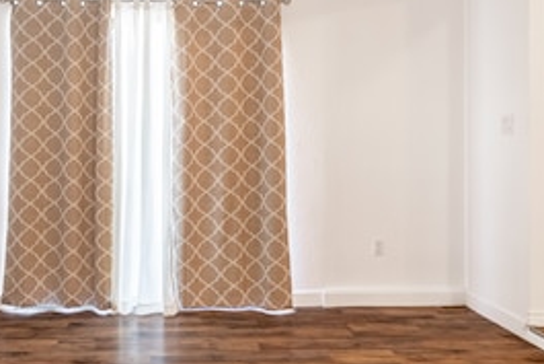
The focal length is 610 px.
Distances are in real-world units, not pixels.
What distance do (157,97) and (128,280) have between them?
1.28 m

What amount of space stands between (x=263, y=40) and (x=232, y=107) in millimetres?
505

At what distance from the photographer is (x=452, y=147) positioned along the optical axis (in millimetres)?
4549

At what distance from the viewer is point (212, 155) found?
4.15 m

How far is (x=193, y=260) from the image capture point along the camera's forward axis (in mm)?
4173

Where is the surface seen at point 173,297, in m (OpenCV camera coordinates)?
(-0.69, 0.77, 4.18)

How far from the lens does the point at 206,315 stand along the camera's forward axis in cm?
415

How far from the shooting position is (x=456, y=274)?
463 centimetres

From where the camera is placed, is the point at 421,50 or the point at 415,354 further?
the point at 421,50

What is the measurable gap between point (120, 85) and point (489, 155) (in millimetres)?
2474

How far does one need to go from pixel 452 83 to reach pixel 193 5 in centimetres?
188

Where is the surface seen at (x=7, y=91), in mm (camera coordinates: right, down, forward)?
(-1820, -617, 3882)

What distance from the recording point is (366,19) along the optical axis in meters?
4.36

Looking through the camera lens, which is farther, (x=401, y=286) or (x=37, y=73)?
(x=401, y=286)

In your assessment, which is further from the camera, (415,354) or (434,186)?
(434,186)

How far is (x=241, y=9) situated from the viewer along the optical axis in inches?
160

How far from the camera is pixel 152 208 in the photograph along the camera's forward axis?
4164 millimetres

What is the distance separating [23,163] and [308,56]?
6.90 ft

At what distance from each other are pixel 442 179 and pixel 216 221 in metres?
1.60

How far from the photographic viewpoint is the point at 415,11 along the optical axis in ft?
14.5

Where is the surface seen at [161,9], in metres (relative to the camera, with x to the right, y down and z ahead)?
(-0.77, -1.20, 4.06)
